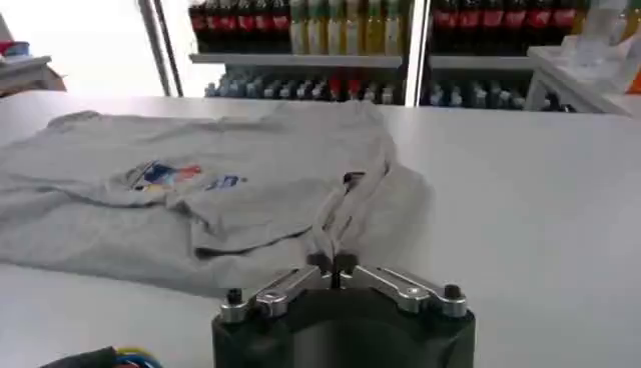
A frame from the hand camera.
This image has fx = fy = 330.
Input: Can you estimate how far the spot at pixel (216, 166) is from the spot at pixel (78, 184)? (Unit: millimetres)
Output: ~153 mm
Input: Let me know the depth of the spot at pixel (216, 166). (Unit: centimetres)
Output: ~39.6 cm
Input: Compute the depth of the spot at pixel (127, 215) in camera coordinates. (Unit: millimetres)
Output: ~320 mm
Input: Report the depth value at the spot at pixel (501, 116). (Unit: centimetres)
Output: ~51.8 cm
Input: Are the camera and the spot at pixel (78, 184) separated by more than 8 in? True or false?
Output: True
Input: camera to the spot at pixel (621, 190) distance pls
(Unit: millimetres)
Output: ~343 mm
